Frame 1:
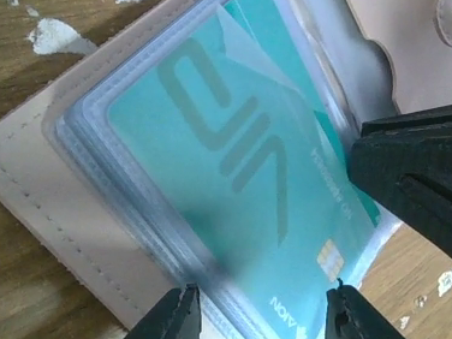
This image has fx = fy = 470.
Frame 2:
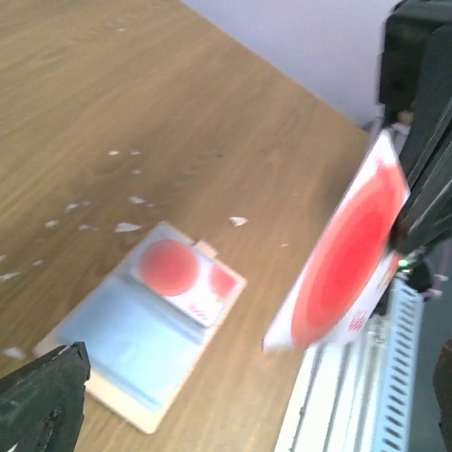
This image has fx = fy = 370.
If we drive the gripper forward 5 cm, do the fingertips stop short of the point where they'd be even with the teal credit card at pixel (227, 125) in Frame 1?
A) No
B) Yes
A
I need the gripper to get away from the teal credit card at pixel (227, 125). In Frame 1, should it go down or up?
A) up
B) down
B
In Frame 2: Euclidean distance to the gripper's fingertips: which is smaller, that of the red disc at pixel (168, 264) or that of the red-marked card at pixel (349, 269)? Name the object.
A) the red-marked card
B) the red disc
A
